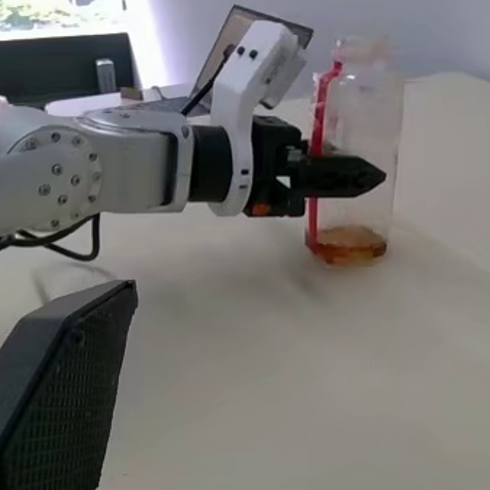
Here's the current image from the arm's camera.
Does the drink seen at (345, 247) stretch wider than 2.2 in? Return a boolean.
false
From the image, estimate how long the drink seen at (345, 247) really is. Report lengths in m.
0.056 m
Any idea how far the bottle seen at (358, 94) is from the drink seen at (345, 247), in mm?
108 mm
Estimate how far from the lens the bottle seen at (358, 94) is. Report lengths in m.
0.357 m
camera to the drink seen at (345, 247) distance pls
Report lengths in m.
0.408 m
